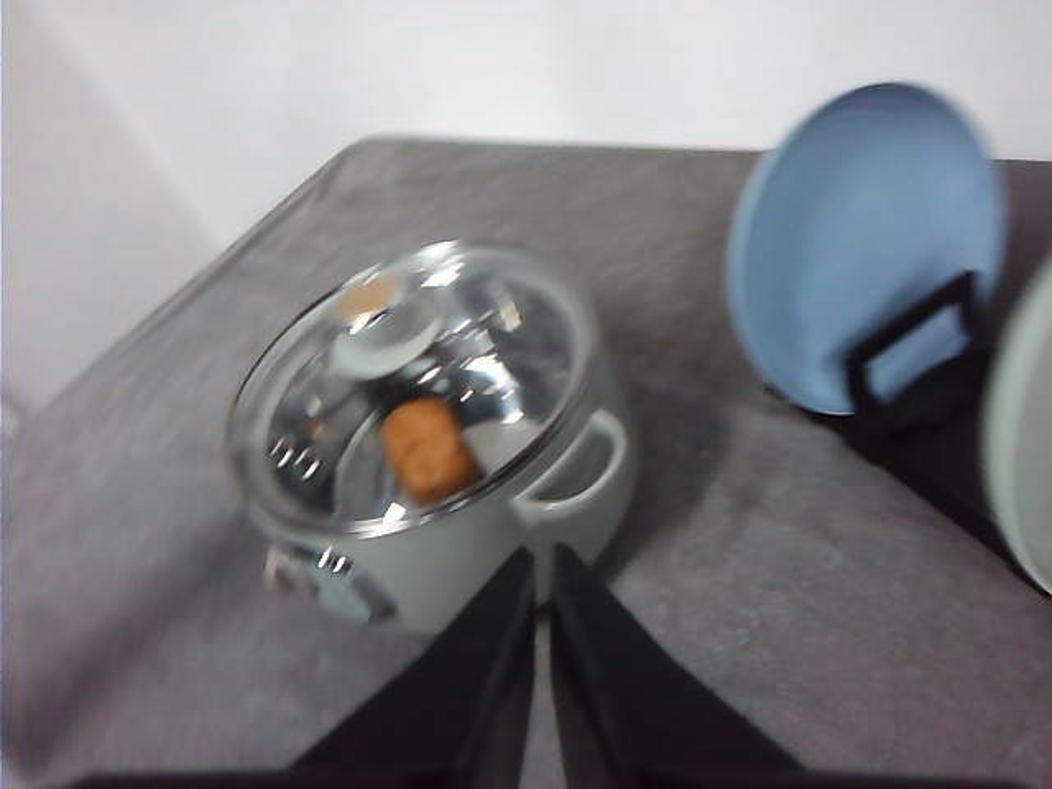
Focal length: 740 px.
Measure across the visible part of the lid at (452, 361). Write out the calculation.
Physical span ≈ 23.1 cm
Edges: (250, 496), (569, 284)
Span in the image = √((569 - 250)² + (496 - 284)²) = 383 px
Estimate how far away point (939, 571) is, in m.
0.418
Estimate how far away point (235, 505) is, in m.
0.625
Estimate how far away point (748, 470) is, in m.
0.498
